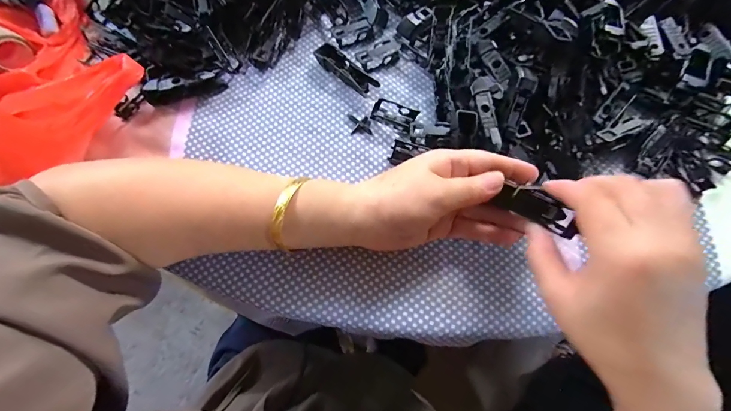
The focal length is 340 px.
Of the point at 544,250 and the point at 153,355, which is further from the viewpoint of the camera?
the point at 153,355

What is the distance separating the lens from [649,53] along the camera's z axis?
0.278 meters

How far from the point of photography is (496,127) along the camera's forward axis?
0.262 meters

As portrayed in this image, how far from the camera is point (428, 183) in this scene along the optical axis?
213 millimetres

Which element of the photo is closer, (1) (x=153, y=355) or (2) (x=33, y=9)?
(2) (x=33, y=9)

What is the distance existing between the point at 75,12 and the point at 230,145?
0.213m

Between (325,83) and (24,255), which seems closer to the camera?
(24,255)

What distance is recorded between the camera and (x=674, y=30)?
0.284m

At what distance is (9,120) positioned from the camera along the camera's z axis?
10.43 inches

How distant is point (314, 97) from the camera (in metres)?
0.307

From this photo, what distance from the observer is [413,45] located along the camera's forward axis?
32.4 cm

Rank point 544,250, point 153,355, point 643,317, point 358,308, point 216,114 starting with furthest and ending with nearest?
point 153,355 → point 216,114 → point 358,308 → point 544,250 → point 643,317

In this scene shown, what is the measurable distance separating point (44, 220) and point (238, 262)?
11.4 centimetres

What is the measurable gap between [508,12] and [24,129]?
0.410 meters

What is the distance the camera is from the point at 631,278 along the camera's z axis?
16.8 cm

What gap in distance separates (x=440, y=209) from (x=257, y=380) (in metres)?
0.368

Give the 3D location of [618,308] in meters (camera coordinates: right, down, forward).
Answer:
(0.128, 0.053, 0.171)

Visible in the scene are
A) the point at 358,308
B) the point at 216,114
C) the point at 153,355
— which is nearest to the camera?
the point at 358,308

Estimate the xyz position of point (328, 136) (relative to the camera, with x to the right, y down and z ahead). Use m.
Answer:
(-0.033, -0.060, 0.294)

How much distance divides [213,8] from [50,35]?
0.503ft

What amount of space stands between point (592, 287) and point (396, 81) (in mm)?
225

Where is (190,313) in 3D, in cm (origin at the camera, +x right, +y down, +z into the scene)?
(-52.3, 32.2, 101.1)

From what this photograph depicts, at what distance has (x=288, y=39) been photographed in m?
0.321
